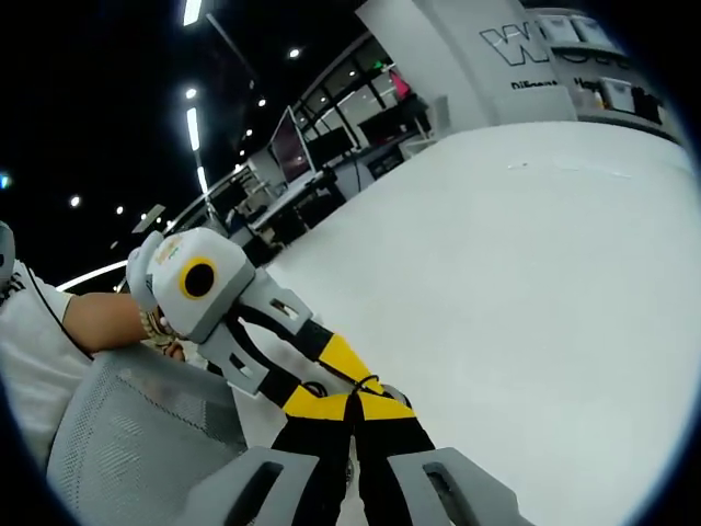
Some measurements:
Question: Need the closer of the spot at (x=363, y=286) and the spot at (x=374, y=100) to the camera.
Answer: The spot at (x=363, y=286)

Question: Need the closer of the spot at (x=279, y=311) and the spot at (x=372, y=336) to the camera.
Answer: The spot at (x=279, y=311)

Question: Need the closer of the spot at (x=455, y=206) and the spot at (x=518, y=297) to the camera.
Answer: The spot at (x=518, y=297)

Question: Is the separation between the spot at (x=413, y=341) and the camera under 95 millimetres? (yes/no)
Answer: No

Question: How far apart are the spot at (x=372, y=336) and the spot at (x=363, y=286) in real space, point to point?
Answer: 84 millimetres

